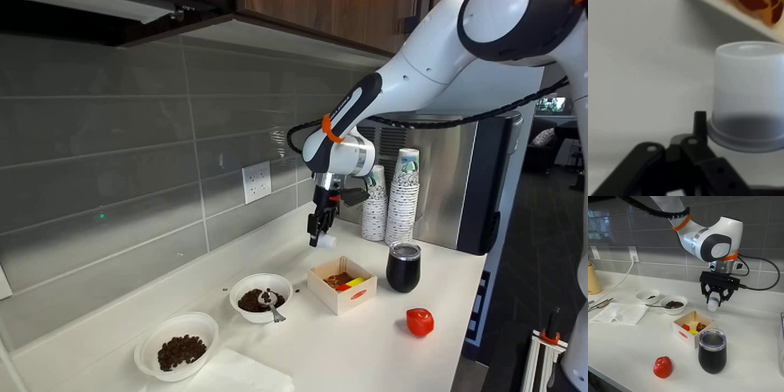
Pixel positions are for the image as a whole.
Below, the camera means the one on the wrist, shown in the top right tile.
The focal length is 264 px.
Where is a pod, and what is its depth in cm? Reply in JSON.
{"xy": [752, 83], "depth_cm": 13.7}
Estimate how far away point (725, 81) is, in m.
0.144
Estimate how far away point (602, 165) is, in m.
0.273
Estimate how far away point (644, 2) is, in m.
0.210
